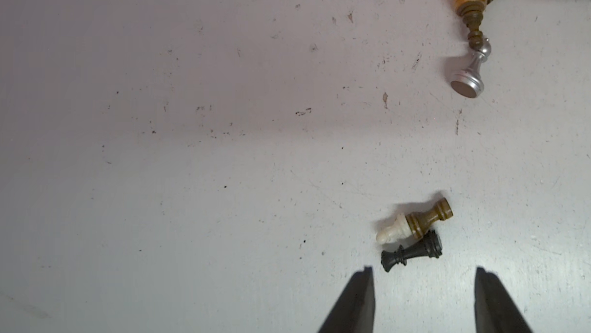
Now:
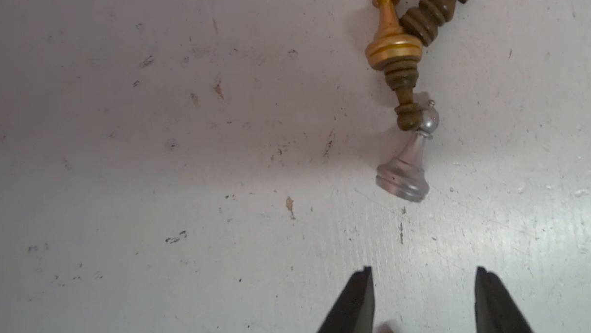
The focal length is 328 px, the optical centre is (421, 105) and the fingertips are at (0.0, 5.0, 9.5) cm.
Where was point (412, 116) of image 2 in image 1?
[477, 39]
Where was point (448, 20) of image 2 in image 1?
out of view
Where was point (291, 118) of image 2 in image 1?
[394, 40]
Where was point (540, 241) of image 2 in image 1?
[549, 144]
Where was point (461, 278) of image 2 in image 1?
[494, 164]
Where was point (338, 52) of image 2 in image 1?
[430, 3]
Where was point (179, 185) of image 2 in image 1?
[312, 75]
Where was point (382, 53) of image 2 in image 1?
out of view
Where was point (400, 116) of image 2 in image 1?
[469, 39]
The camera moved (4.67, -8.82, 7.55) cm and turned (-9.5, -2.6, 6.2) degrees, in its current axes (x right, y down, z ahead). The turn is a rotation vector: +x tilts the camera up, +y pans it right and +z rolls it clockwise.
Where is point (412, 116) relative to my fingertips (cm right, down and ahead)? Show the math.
In image 1: (477, 39)
Lens distortion: small
With the camera's turn undone = (477, 39) rotated by (9.5, 2.6, -6.2) degrees = (485, -28)
Disparity in y = -28 - 116 = -144 px
Pixels from centre = -28 - 105 = -133 px
Depth = (focal length × move down - pixels from centre × move ahead) / disparity = (328 × (-8.82) - (-133) × 7.55) / (-144) = (-2892.96 - (-1004.15)) / (-144) = -1888.81 / (-144) = 13.1 cm
Right of the camera = (x - centre x) × depth / focal length = (412 - 421) × 13.1 / 328 = -0.4 cm
Down from the camera = (y - centre y) × depth / focal length = (116 - 105) × 13.1 / 328 = 0.4 cm
Offset = (right, down, depth) - fingertips = (-0.4, 0.4, 13.1) - (0.0, 5.0, 9.5) = (-0.4, -4.6, 3.6) cm
If I closed now, would that point be between the fingertips? no
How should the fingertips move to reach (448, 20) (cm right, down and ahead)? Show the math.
In image 1: out of view, so can't triangulate
Depth ≈ 14.4 cm
Right of the camera ≈ 1.2 cm
Down from the camera ≈ -3.5 cm
Offset = (right, down, depth) - fingertips = (1.2, -3.5, 14.4) - (0.0, 5.0, 9.5) = (1.2, -8.5, 4.9) cm
If I closed now, would that point be between the fingertips? no
